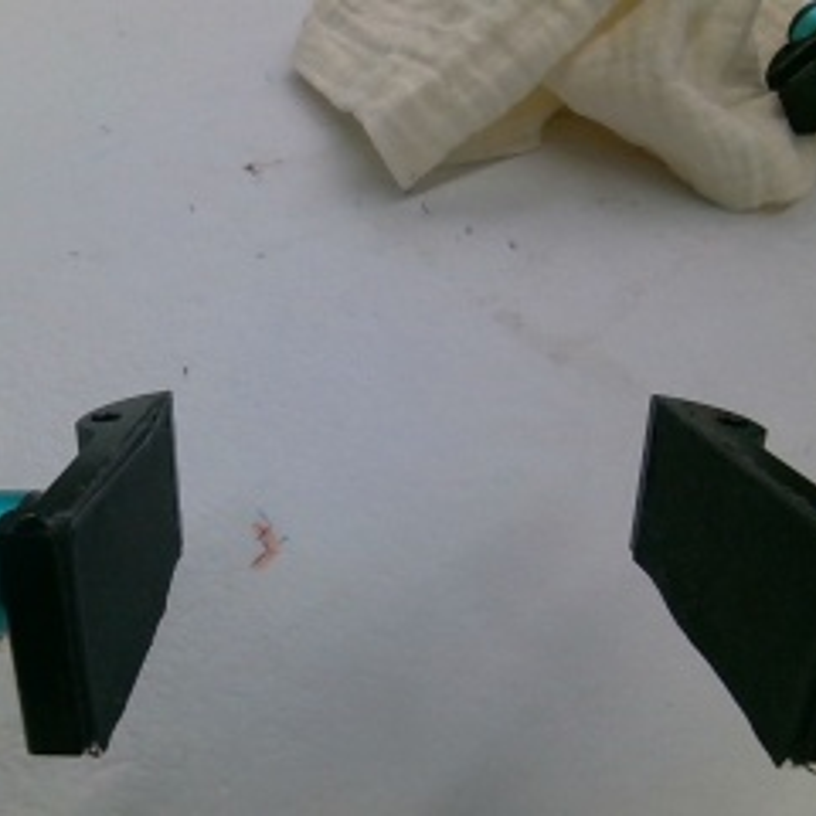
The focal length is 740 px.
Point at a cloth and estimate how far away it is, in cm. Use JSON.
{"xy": [450, 73], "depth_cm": 23.0}
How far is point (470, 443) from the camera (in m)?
0.180
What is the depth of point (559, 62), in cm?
23.6
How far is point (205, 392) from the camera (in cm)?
18.8
